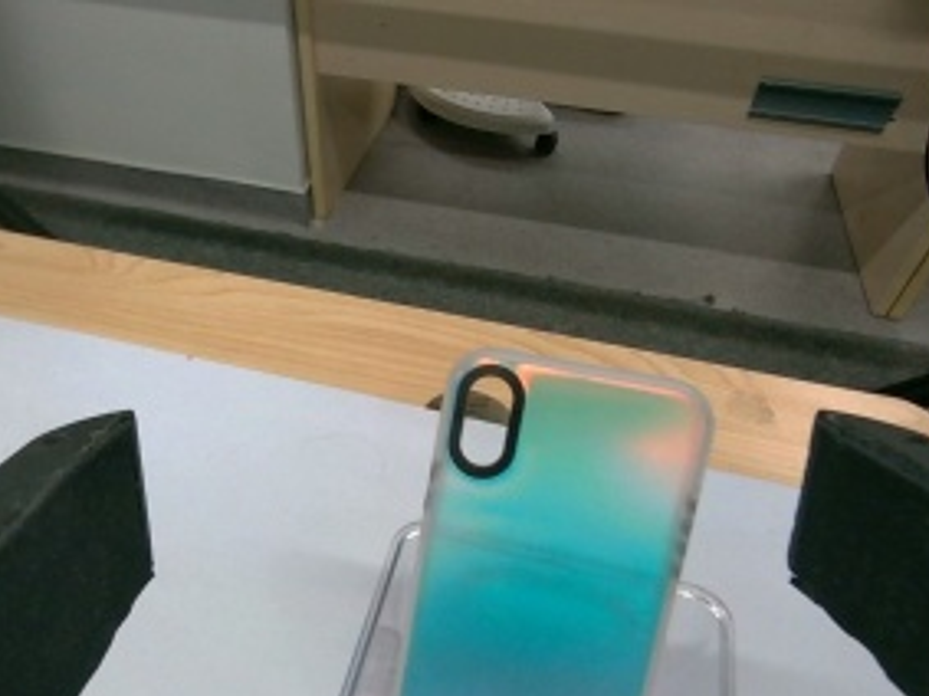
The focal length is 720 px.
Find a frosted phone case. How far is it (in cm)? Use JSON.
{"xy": [553, 526], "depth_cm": 20.1}
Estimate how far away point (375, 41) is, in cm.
129.2
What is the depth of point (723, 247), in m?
1.561
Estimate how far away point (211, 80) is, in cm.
140.8
